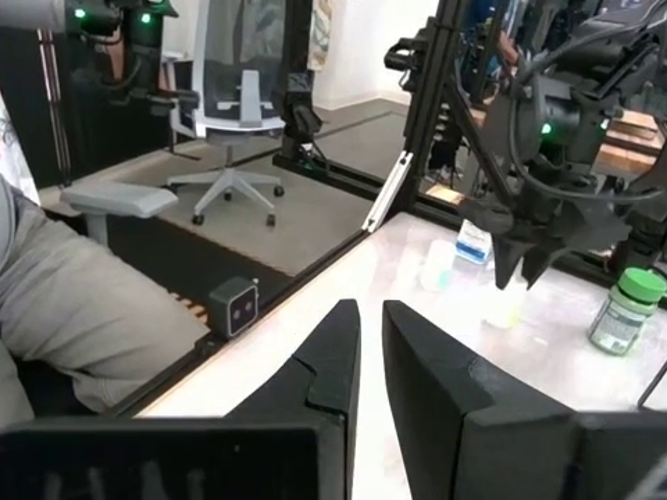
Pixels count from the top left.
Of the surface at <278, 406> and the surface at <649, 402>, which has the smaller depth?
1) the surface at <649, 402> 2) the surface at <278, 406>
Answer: 2) the surface at <278, 406>
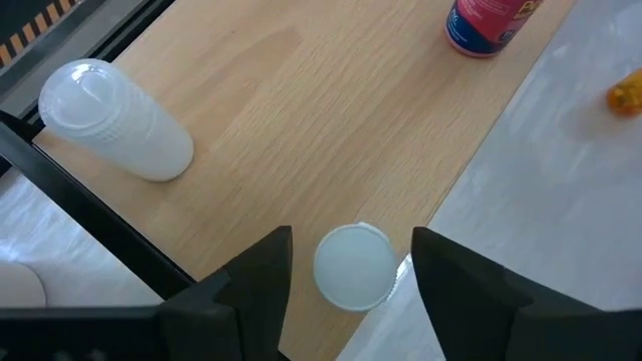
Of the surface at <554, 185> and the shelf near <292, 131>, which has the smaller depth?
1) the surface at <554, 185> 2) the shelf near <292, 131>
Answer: 2) the shelf near <292, 131>
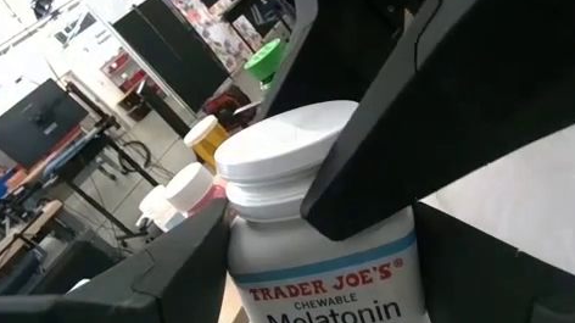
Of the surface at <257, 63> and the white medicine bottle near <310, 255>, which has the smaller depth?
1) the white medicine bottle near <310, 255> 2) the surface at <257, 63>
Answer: 1) the white medicine bottle near <310, 255>
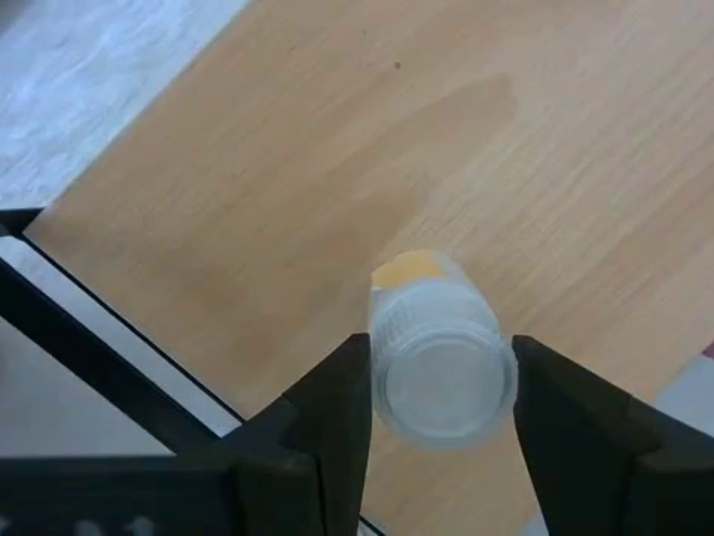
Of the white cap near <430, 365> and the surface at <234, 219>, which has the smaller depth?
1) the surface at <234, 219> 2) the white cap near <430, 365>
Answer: 2) the white cap near <430, 365>
